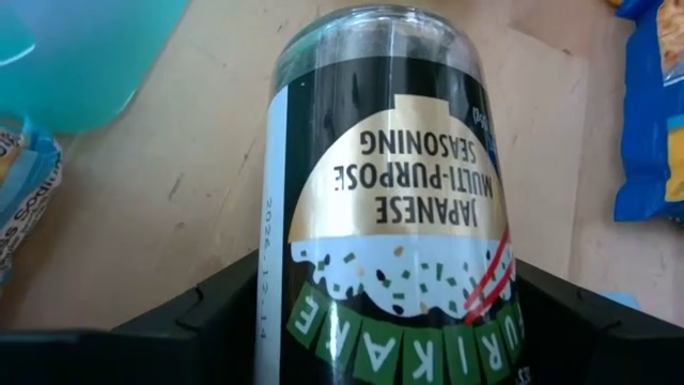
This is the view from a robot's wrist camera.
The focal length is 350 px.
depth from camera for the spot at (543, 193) Close to 13.9 cm.
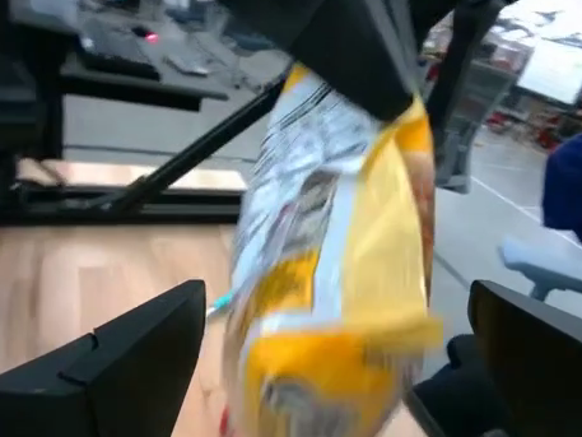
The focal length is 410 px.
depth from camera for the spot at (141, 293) Close to 44.4 cm.
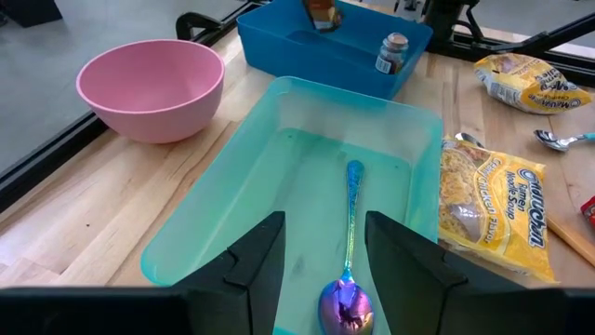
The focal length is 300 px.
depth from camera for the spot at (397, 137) Close to 34.5 cm.
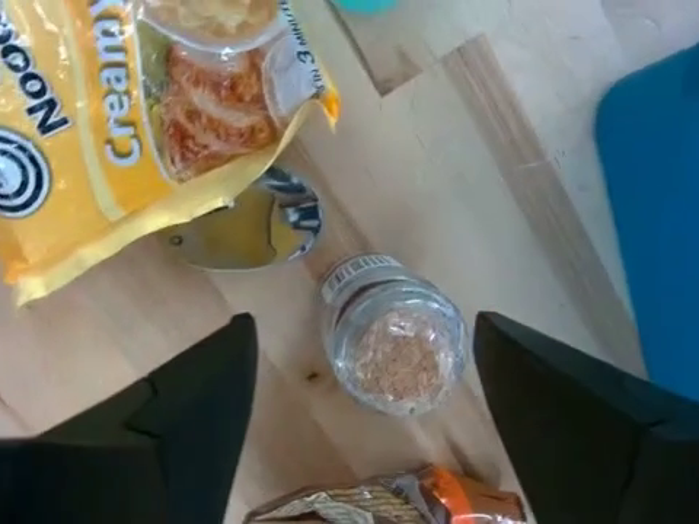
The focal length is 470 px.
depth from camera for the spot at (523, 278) Close to 19.1 cm.
